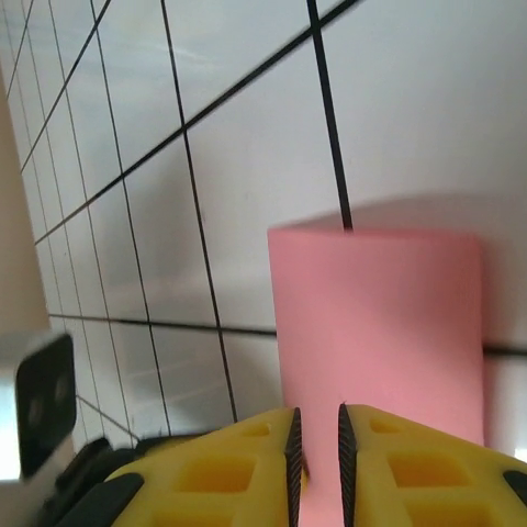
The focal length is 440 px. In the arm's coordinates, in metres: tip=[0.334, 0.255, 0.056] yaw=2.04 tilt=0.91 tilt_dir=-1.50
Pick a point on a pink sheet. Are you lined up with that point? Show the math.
Pink sheet: pixel (378, 318)
Where the gripper would land if it went straight down: (437, 374)
Gap right in the image ≈ -0.021 m
Gap up in the image ≈ 0.012 m
Image right, in the arm's axes = (cos(yaw), sin(yaw)) = (cos(2.04), sin(2.04)) = (-0.452, 0.892)
Image up, in the arm's axes = (-sin(yaw), cos(yaw)) = (-0.892, -0.452)
Move = gap right × image right + gap up × image up = -0.021 × (-0.452, 0.892) + 0.012 × (-0.892, -0.452) = (-0.001, -0.024) m
Goal = tip + move = (0.334, 0.255) + (-0.001, -0.024) = (0.333, 0.231) m
Length of the move = √((-0.001)² + (-0.024)²) = 0.024 m
Lined up (within 0.02 m)? 0.024 ≥ 0.02, so no
